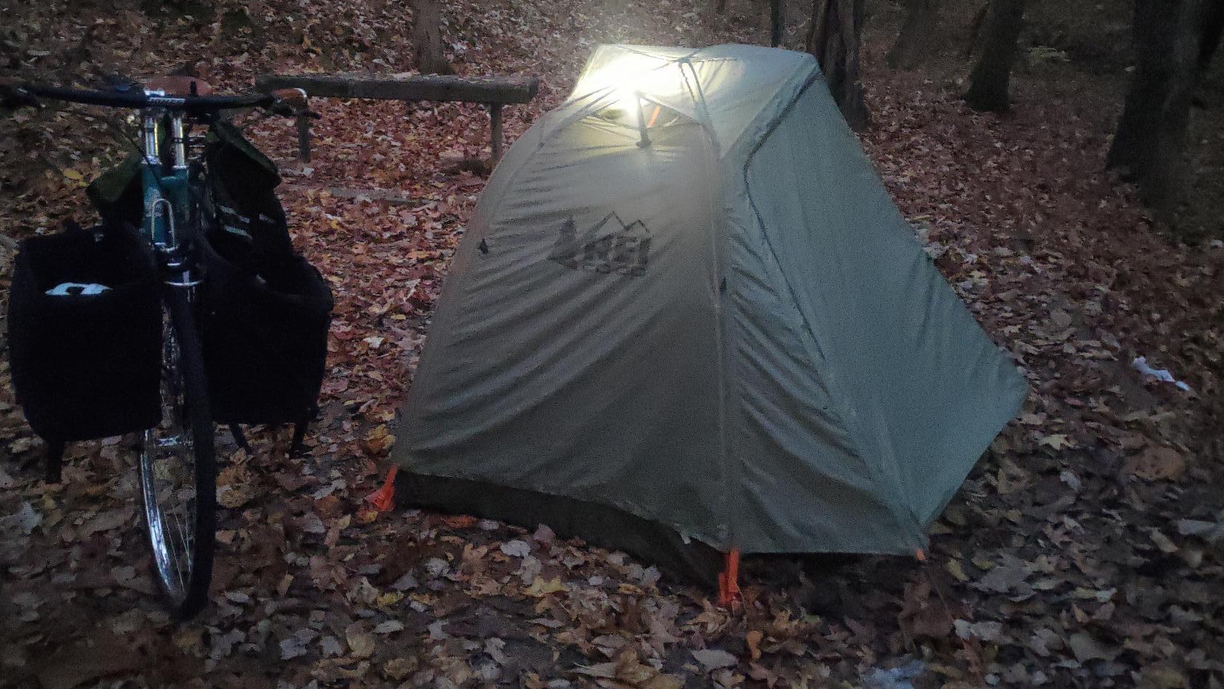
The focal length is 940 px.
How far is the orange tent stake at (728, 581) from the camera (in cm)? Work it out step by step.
Edge pixels: (729, 550), (728, 607)
Physical size ~ 23.5 cm
Apparent size = sqrt((729 - 728)**2 + (607 - 550)**2) = 57 px
Distance from the camera = focal length * physical size / apparent size = 940 * 23.5 / 57 = 387.5 cm
